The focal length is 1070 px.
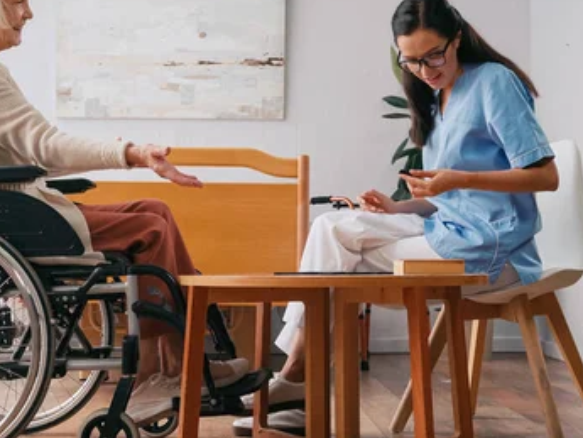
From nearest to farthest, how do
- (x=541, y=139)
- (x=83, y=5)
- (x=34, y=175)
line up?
(x=34, y=175) < (x=541, y=139) < (x=83, y=5)

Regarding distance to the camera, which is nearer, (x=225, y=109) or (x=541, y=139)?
(x=541, y=139)

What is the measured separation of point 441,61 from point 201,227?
1.46 m

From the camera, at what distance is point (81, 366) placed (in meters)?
2.03

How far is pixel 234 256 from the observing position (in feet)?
12.2

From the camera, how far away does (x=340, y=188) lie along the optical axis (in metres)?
5.08

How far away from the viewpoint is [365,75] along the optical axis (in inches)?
202

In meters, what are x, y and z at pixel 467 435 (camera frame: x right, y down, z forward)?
(0.37, 0.46, 2.32)

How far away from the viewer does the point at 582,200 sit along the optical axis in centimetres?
269

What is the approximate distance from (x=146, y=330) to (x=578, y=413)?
1413 mm

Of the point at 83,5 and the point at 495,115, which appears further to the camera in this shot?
the point at 83,5

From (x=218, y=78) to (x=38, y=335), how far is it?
3213 millimetres

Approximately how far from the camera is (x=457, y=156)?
250 cm

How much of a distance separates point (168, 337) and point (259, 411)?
40 centimetres

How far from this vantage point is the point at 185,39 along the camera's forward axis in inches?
198

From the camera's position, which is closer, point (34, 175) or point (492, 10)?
point (34, 175)

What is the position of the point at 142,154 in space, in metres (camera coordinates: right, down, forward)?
(-0.28, -0.12, 2.03)

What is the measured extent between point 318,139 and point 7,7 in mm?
2934

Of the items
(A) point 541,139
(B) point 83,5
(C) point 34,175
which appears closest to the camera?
(C) point 34,175

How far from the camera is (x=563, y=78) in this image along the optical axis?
4689 millimetres

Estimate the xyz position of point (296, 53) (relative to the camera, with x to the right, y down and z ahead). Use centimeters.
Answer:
(2, -78, 511)

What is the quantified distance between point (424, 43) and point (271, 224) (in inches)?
55.0

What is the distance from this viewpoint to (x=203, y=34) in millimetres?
5026
